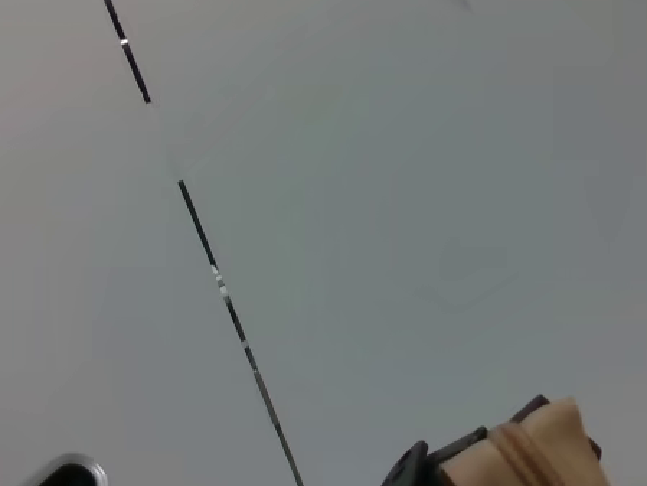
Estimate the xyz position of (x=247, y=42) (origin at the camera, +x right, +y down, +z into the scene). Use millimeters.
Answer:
(-51, -135, 594)

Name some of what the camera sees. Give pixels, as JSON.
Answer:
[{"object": "khaki-taped zipper", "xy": [542, 476]}]

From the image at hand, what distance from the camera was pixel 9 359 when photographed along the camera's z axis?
0.611 m

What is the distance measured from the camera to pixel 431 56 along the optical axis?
0.611 meters

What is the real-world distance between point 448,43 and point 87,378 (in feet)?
1.125

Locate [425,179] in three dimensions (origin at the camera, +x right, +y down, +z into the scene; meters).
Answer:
(0.074, -0.046, 0.624)

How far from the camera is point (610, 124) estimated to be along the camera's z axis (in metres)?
0.635

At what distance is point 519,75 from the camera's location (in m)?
0.621

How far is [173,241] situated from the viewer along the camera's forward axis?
61.0 centimetres

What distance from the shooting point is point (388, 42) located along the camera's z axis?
0.605 meters

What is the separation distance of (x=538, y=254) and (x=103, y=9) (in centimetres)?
34.8

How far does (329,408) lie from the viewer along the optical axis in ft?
2.106

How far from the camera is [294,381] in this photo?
0.635 m

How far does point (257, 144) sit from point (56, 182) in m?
0.134

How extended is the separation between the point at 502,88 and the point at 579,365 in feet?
0.722
